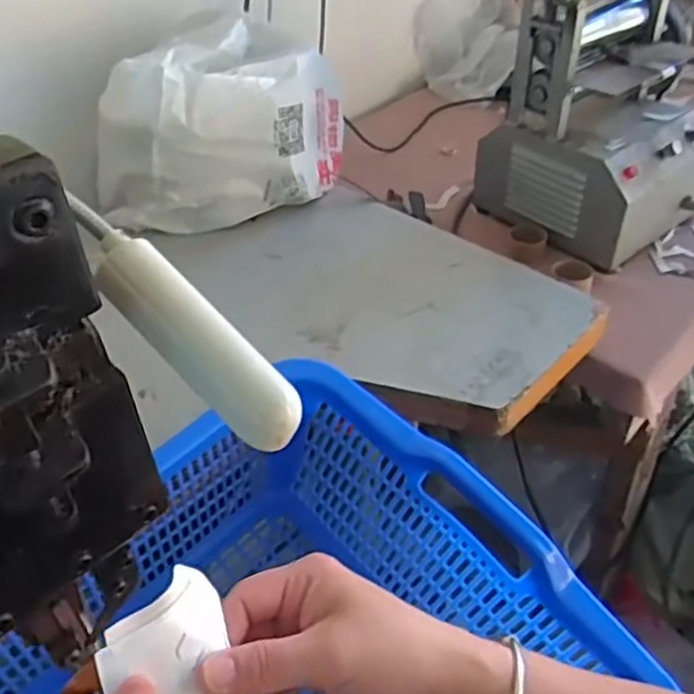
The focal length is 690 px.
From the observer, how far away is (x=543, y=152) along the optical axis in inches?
29.91

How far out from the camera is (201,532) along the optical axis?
0.621 metres

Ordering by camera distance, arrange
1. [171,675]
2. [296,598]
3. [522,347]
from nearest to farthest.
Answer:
[171,675] → [296,598] → [522,347]

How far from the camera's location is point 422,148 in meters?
0.980

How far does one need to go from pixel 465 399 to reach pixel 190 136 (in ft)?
1.192

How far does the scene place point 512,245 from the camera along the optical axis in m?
0.783

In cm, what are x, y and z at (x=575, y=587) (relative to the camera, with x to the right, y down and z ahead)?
(16.1, 16.9, 50.0)

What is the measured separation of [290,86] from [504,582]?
51.4 cm

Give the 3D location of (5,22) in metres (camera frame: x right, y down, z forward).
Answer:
(-0.339, -0.323, 0.671)

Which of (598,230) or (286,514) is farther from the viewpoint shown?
(598,230)

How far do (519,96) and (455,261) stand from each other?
0.215 m

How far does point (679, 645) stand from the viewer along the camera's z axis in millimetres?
1071

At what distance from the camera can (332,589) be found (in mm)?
332

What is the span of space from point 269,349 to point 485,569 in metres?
0.260

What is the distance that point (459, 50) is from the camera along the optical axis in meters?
1.155

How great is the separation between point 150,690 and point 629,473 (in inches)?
27.44

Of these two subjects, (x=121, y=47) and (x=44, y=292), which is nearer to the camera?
(x=44, y=292)

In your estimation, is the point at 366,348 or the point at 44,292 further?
the point at 366,348

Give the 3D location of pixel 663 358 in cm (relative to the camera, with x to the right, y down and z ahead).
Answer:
(31.1, 1.1, 68.9)

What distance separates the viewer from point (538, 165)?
0.775 meters

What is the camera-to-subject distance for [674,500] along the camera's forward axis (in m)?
0.937

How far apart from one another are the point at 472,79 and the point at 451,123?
0.153m

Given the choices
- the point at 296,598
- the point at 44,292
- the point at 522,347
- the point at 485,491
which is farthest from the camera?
the point at 522,347
